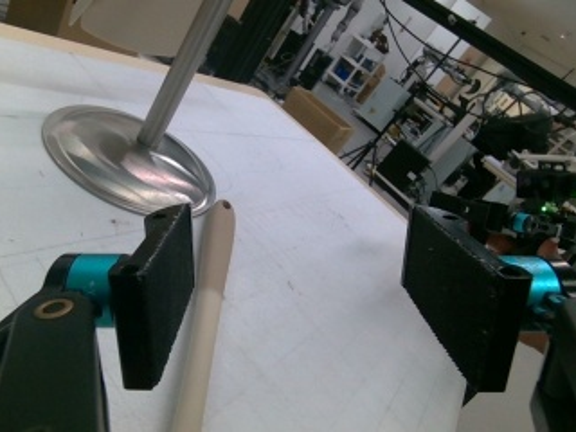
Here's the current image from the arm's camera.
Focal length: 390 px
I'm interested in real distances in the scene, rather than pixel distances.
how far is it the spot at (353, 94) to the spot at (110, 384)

Roughly 4.42 m

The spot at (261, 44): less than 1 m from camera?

Nope

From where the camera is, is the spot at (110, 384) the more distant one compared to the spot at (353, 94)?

Nope

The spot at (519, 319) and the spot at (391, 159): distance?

Roughly 3.10 m

